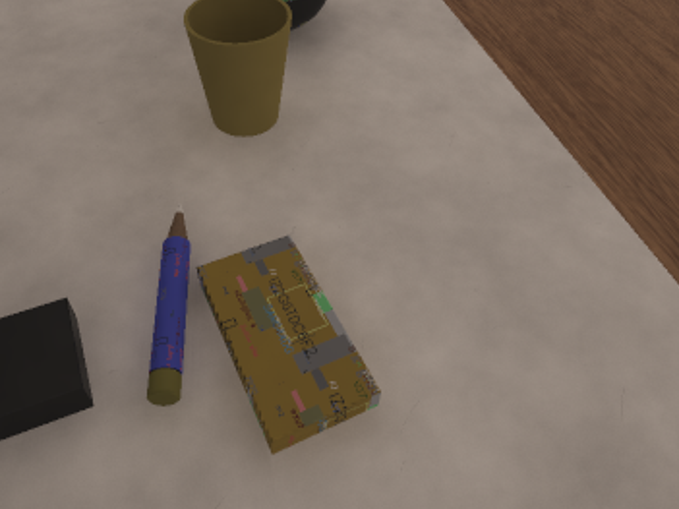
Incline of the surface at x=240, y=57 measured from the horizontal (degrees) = 83
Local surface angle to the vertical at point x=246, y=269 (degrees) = 90
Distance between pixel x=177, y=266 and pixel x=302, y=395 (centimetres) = 11.0
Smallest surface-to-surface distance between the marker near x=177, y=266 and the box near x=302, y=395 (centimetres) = 0.6
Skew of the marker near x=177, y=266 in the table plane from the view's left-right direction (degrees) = 83
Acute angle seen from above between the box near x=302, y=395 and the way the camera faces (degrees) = 31
